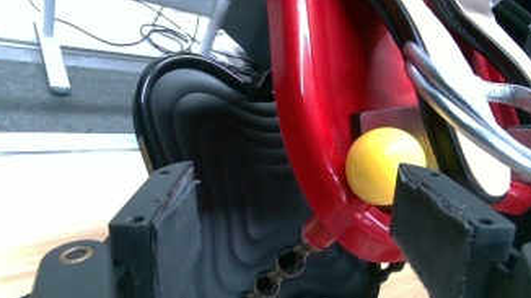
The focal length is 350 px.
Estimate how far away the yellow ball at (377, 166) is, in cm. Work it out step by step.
Real size: about 3.1 cm
Endpoints: (355, 193), (407, 132)
Size in the image = sqrt((407 - 355)^2 + (193 - 132)^2) = 80 px
Depth = focal length * real size / size in the image = 350 * 3.1 / 80 = 13.6 cm
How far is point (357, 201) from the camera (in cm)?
15.5
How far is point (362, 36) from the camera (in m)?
0.201
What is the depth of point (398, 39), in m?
0.162
